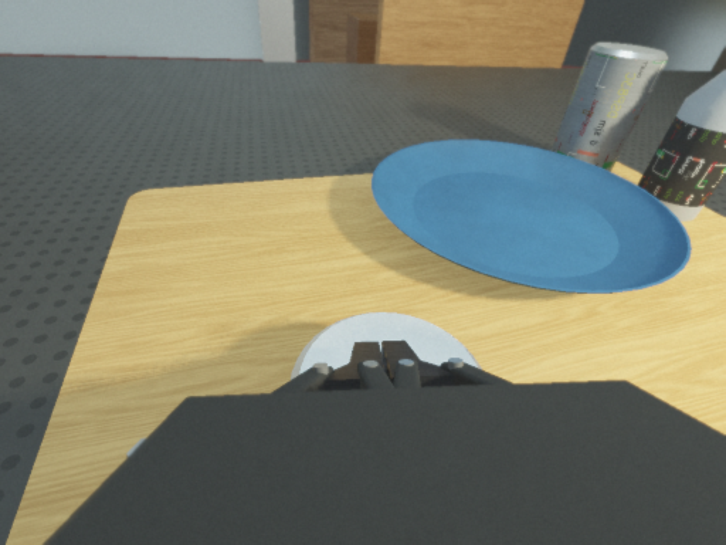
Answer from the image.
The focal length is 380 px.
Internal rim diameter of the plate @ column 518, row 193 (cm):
24.3 cm
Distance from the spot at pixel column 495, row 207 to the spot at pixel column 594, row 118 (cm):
14.6 cm
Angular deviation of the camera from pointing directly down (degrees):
51°
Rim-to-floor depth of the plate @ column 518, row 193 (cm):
2.0 cm
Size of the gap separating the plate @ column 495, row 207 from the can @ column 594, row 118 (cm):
0.9 cm
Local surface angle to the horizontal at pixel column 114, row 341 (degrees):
0°
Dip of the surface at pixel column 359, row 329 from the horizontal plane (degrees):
0°
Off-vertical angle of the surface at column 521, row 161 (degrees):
62°
